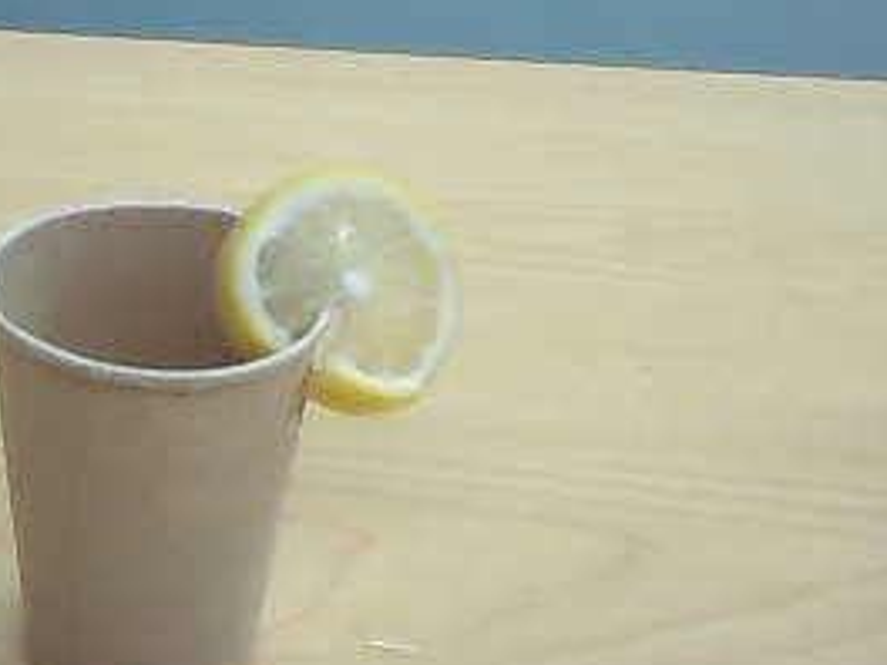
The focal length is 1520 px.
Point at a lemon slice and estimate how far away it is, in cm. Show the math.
Pixel: (337, 293)
Edge pixels: (243, 217), (444, 358)
Size in pixels = sqrt((444 - 243)**2 + (358 - 217)**2) = 246 px
True size ~ 5.2 cm
Distance from the camera = focal length * true size / size in pixels = 1520 * 5.2 / 246 = 32.1 cm
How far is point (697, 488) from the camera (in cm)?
42.4
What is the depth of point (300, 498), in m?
0.408
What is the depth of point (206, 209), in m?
0.352
